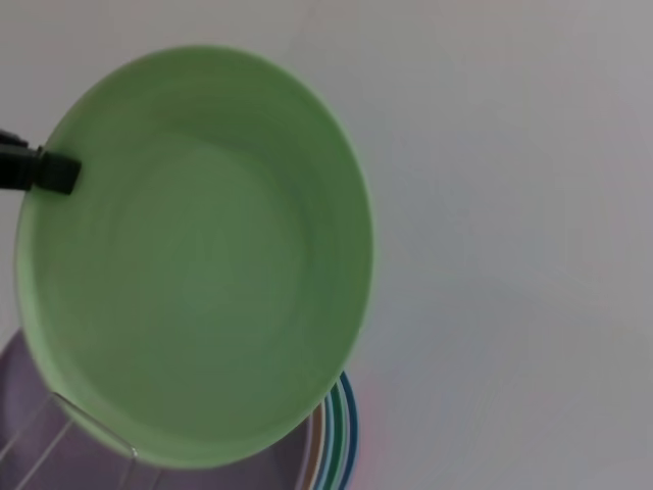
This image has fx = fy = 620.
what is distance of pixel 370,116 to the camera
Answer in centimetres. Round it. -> 62 centimetres
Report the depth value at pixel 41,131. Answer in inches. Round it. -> 26 inches
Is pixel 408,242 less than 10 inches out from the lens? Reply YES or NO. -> NO
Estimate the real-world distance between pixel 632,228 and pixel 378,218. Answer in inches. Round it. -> 9 inches
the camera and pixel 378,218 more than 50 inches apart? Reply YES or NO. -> NO
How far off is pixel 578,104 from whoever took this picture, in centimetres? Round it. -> 58 centimetres
